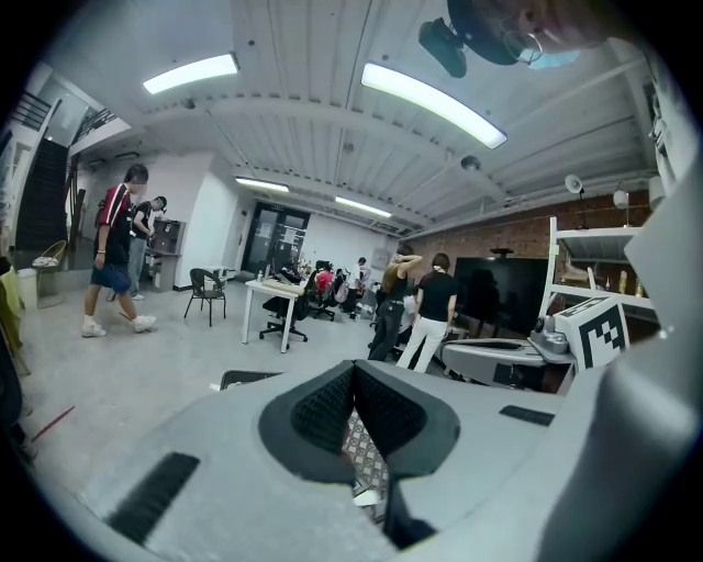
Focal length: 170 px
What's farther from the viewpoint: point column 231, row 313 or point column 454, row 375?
point column 231, row 313
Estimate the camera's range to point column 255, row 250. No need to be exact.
4.7 m
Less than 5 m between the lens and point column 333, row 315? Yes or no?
yes
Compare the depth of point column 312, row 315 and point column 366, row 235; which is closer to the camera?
point column 312, row 315
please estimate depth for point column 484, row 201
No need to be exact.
2.1 m
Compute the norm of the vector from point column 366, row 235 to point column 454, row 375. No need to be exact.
4.0 m
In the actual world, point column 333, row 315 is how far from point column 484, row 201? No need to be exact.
3.6 m
